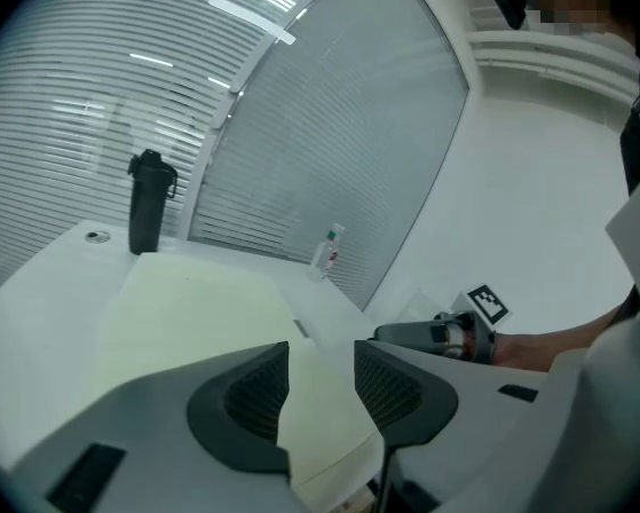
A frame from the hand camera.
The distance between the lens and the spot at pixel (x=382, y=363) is 7.0 centimeters.
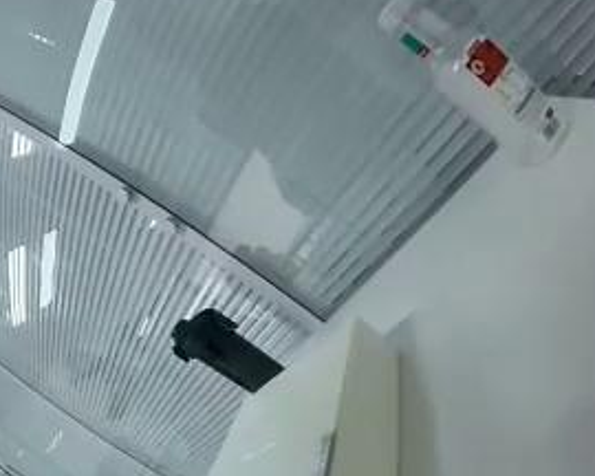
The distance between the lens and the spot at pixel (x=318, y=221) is 55.5 centimeters.
